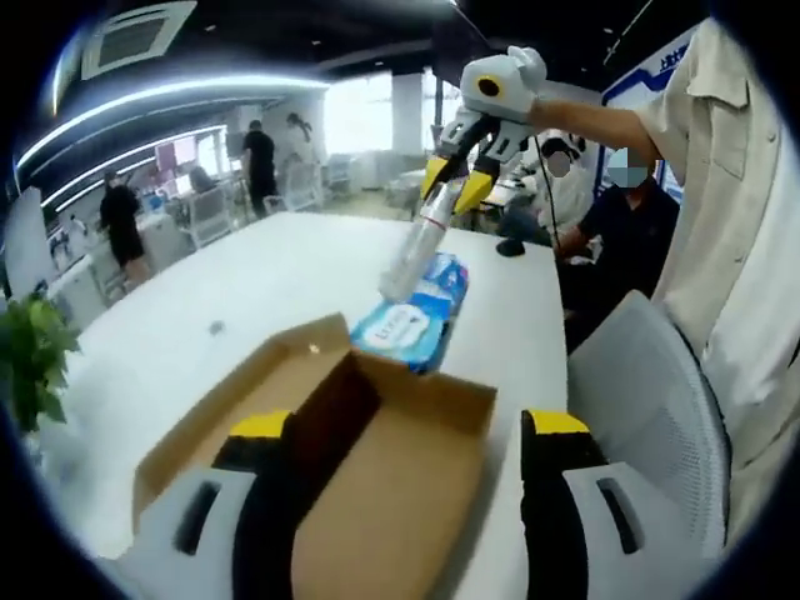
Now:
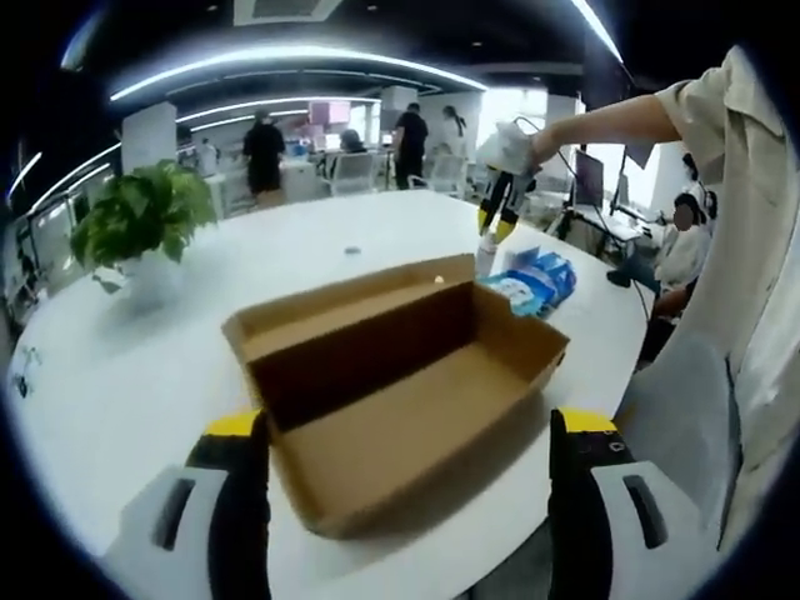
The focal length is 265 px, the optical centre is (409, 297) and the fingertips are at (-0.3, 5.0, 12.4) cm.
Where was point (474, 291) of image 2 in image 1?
[360, 359]
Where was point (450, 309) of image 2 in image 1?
[342, 391]
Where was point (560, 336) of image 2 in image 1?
[484, 386]
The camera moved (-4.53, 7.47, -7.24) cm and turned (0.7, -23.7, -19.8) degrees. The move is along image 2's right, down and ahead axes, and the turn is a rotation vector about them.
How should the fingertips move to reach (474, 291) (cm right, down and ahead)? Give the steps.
In image 1: (360, 359)
Lens distortion: small
Corrected for the turn = (360, 359) rotated by (-0.7, 23.7, 19.8) degrees = (450, 361)
Disparity in y = 361 − 291 = 70 px
Pixels from centre = 361 − 297 = 64 px
Depth = (focal length × move down − pixels from centre × move ahead) ÷ disparity = (265 × 7.47 − 64 × (-7.24)) ÷ 70 = (1979.55 − (-463.36)) ÷ 70 = 2442.91 ÷ 70 = 34.9 cm
Right of the camera = (x − centre x) × depth ÷ focal length = (474 − 409) × 34.9 ÷ 265 = 8.6 cm
Down from the camera = (y − centre y) × depth ÷ focal length = (291 − 297) × 34.9 ÷ 265 = -0.8 cm
From the fingertips = (right, down, depth) − fingertips = (8.6, -0.8, 34.9) − (-0.3, 5.0, 12.4) = (8.9, -5.8, 22.5) cm
If I closed now, would that point be between the fingertips? no
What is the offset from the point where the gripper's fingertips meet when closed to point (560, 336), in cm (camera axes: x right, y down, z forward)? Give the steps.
In image 1: (484, 386)
Lens distortion: large, but it has little effect on this depth
Corrected for the turn = (484, 386) rotated by (-0.7, 23.7, 19.8) degrees = (577, 455)
Disparity in y = 455 − 336 = 119 px
Pixels from centre = 455 − 297 = 158 px
Depth = (focal length × move down − pixels from centre × move ahead) ÷ disparity = (265 × 7.47 − 158 × (-7.24)) ÷ 119 = (1979.55 − (-1143.92)) ÷ 119 = 3123.47 ÷ 119 = 26.2 cm
Right of the camera ≈ 17.0 cm
Down from the camera ≈ 4.4 cm
From the fingertips = (right, down, depth) − fingertips = (17.0, 4.4, 26.2) − (-0.3, 5.0, 12.4) = (17.3, -0.6, 13.8) cm
If I closed now, would that point be between the fingertips? no
